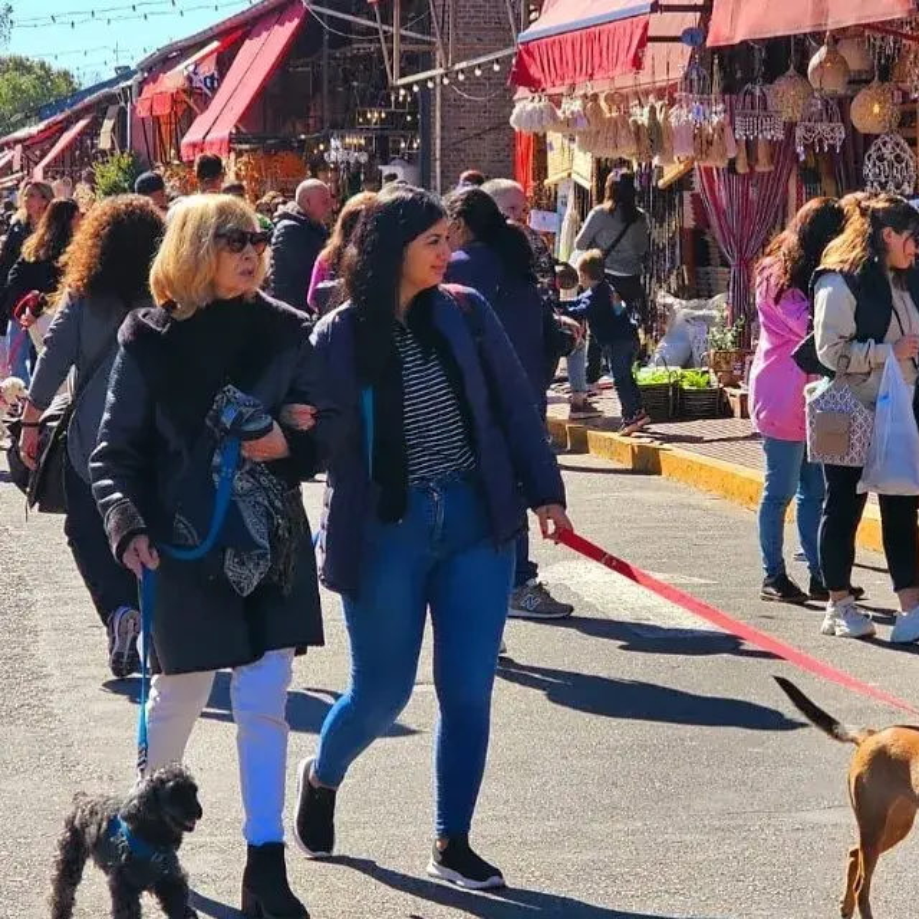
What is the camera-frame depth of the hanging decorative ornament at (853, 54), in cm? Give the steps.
Edges: (846, 34), (867, 78)
Actual size parallel to the image plane ≈ 33.0 cm
Size in the image = √((867 − 846)² + (78 − 34)²) = 49 px
Focal length ≈ 2190 px
Distance from the camera = focal length × actual size / size in the image = 2190 × 33.0 / 49 = 1474.9 cm
